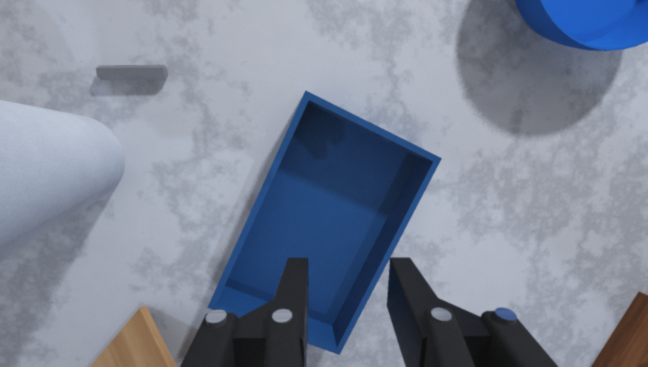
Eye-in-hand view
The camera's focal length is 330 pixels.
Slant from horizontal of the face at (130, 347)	40°
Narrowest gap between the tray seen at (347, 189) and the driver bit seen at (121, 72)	6.8cm
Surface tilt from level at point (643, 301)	89°
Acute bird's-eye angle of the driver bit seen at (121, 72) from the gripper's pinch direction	2°
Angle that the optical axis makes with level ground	78°
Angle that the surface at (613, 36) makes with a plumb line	23°
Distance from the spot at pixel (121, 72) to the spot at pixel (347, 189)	13.4cm
